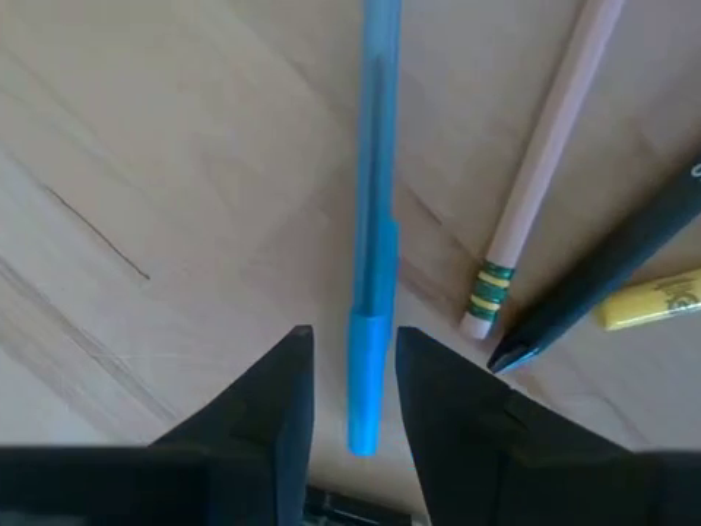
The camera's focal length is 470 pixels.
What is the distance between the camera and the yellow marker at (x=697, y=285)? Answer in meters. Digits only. 0.118
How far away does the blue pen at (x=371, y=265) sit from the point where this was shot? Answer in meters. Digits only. 0.117
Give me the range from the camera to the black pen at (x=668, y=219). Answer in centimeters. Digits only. 11.0
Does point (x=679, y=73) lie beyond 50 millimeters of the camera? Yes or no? Yes.
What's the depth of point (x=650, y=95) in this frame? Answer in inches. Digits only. 4.4
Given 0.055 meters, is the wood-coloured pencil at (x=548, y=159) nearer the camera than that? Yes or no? No.
